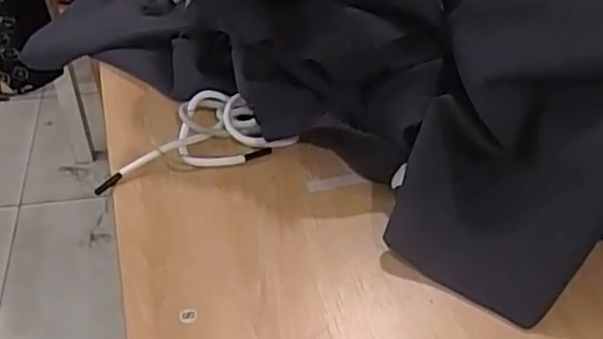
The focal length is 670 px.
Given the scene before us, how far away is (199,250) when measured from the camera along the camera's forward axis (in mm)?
462

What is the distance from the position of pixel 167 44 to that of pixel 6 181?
1.146 metres

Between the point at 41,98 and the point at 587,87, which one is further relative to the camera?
the point at 41,98

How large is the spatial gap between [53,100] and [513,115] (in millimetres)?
1542

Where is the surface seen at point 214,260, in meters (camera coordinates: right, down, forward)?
(-0.060, 0.062, 0.456)

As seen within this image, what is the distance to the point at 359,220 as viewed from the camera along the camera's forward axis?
1.590ft

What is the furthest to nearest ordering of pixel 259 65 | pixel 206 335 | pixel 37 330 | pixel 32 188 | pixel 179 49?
pixel 32 188
pixel 37 330
pixel 179 49
pixel 259 65
pixel 206 335

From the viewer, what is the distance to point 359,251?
46.4 cm

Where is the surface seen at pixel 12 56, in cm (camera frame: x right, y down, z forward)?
(-52.9, -20.7, 121.4)

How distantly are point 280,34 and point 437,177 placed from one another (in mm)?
152

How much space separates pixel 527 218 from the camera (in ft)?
1.398

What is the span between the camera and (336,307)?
434 millimetres

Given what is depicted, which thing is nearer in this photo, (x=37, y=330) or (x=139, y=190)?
(x=139, y=190)

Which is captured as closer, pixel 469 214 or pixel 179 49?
pixel 469 214

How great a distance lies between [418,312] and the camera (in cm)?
43.0

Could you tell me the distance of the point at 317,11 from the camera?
47.7cm

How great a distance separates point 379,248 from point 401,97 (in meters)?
0.111

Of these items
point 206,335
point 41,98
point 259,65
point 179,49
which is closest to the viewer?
point 206,335

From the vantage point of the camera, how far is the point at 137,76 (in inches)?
23.93

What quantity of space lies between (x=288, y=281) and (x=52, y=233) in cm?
115.8

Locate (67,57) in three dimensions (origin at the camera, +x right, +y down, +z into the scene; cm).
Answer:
(-23.5, -11.3, 66.9)

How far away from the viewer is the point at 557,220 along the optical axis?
0.417 meters

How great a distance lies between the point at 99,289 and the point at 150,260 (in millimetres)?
931
